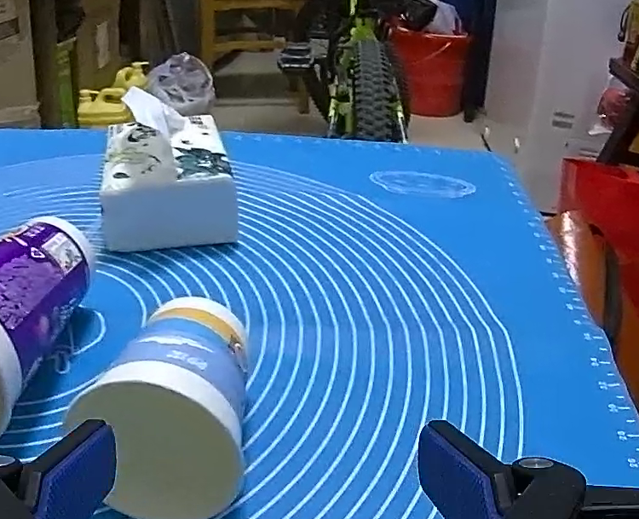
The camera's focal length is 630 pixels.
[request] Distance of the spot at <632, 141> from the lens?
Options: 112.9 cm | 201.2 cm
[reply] 112.9 cm
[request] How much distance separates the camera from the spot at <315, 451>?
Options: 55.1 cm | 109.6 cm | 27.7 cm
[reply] 27.7 cm
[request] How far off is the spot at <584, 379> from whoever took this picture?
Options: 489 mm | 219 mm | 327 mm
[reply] 327 mm
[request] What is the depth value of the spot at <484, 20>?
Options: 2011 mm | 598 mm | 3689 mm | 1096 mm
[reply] 2011 mm
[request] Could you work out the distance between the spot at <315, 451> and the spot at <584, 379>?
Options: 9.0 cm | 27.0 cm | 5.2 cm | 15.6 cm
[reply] 15.6 cm
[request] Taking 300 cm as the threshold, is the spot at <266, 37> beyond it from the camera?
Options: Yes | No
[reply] No
